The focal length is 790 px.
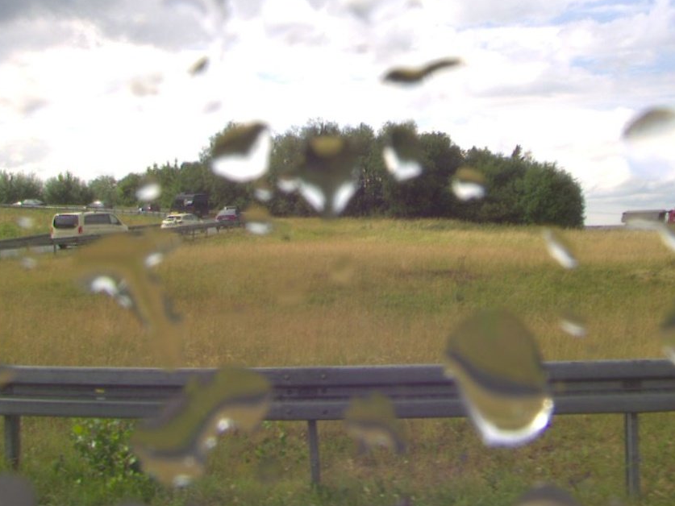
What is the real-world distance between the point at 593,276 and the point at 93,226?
86.0ft

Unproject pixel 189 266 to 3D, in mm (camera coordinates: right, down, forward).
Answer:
(-5729, 484, 30660)

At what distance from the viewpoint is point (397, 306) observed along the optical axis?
76.5 feet

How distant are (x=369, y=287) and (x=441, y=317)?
5.85 metres

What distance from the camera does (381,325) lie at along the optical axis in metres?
19.6

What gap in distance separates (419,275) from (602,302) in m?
7.38

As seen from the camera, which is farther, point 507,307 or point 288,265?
point 288,265

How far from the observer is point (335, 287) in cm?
2677

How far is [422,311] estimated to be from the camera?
22085 mm

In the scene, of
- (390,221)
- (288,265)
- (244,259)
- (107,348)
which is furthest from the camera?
(390,221)

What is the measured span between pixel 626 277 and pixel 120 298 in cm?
1691

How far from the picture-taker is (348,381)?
30.9 ft

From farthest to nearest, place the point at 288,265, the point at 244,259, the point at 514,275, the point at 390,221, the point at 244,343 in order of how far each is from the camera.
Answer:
the point at 390,221 → the point at 244,259 → the point at 288,265 → the point at 514,275 → the point at 244,343

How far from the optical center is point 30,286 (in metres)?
24.0

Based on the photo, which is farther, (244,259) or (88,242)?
(88,242)

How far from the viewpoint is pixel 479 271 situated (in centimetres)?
2957

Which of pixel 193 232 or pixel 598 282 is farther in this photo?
pixel 193 232

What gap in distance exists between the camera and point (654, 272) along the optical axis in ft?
93.0

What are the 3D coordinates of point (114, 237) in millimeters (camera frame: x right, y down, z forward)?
(-11685, -801, 41512)

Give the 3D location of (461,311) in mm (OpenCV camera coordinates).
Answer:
(3343, 1522, 21370)

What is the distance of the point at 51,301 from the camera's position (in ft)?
71.2

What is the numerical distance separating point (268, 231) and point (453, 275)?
34.8 meters

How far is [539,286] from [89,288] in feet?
47.1
